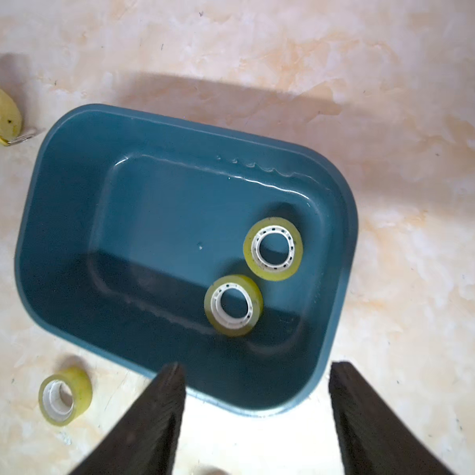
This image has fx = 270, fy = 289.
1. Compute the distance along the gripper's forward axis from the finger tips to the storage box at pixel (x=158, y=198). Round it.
18cm or so.
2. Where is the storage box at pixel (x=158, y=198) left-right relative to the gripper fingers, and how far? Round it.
My estimate is 9cm to the left.
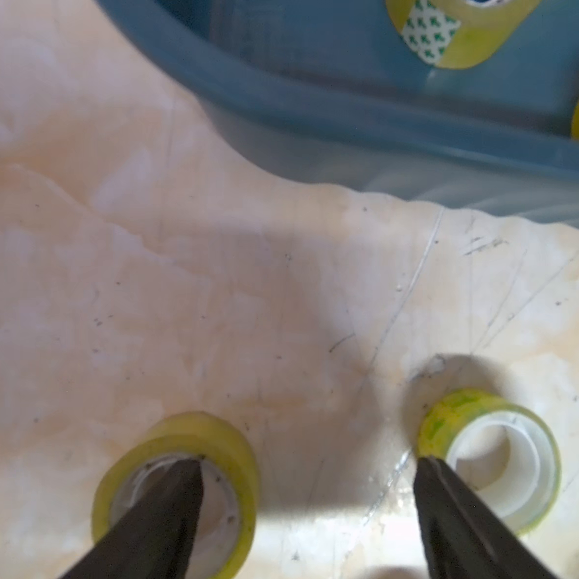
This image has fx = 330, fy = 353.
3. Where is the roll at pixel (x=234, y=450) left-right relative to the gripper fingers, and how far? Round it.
My estimate is 2cm to the left.
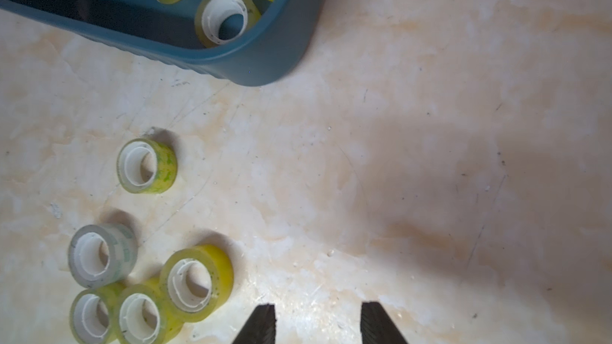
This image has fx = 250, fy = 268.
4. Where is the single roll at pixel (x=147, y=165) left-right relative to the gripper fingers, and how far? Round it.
My estimate is 14cm to the left.
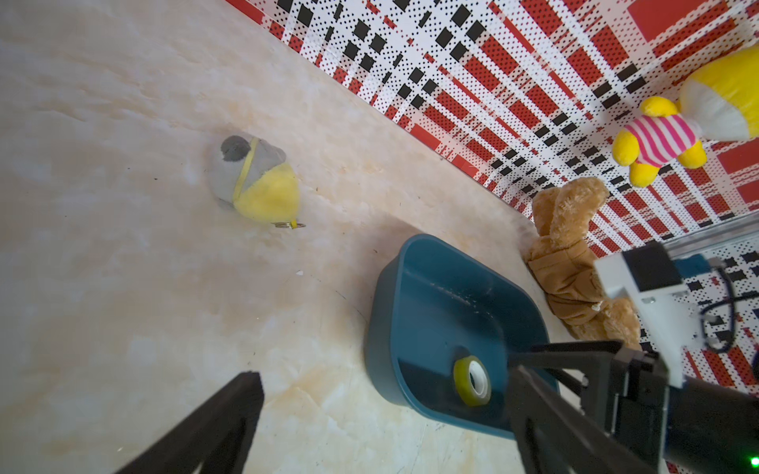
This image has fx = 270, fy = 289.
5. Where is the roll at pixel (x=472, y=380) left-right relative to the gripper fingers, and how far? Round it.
My estimate is 11cm to the right.
